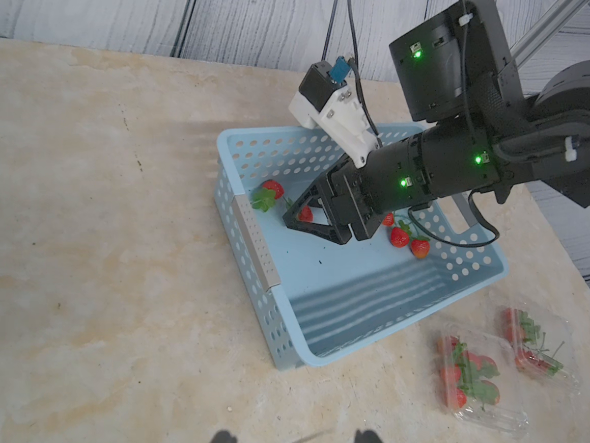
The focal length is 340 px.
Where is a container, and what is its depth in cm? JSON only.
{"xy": [480, 384], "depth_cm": 37.2}
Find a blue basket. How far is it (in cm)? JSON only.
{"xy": [334, 296], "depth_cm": 37.3}
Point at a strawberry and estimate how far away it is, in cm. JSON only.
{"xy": [419, 245], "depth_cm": 43.8}
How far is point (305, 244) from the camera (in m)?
0.39
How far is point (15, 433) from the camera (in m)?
0.23
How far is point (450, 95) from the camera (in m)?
0.23
